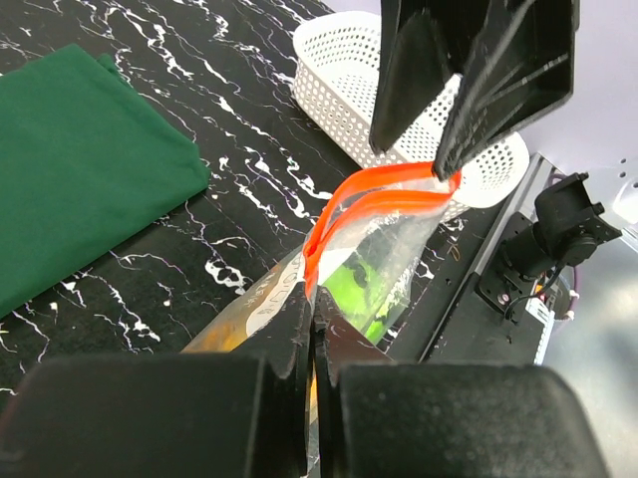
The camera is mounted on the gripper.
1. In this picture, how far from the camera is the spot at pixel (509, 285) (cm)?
Roughly 52.3 centimeters.
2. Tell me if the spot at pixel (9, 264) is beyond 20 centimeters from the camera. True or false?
true
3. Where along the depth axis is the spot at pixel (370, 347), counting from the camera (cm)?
It's about 8.9 centimeters away.
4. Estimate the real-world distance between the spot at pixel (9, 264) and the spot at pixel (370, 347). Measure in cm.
Straight line: 34.2 centimeters.
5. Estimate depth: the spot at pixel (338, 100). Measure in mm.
Estimated at 490 millimeters.
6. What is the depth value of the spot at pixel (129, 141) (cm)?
Looks like 41.2 centimeters.
